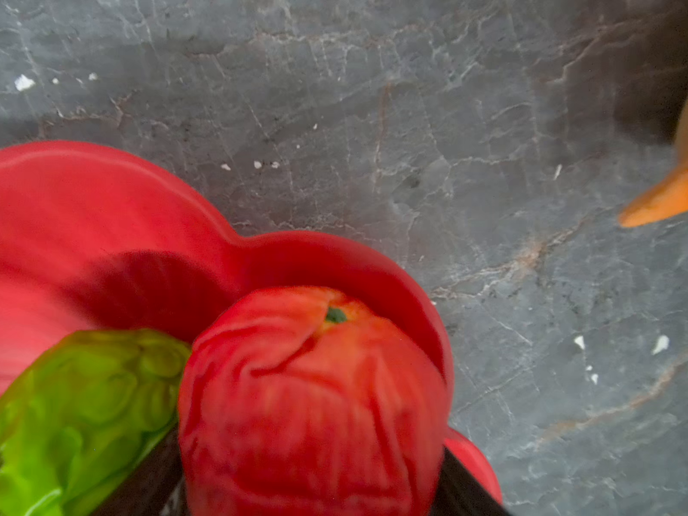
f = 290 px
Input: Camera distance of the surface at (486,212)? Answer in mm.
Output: 147 millimetres.
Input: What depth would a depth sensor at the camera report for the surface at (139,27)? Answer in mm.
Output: 101 millimetres.
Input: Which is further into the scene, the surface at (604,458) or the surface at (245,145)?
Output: The surface at (604,458).
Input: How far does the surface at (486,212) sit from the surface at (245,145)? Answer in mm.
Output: 114 millimetres.
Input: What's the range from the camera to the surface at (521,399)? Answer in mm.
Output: 174 millimetres.
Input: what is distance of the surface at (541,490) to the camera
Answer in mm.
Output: 192 millimetres.
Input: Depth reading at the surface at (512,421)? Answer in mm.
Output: 177 millimetres.
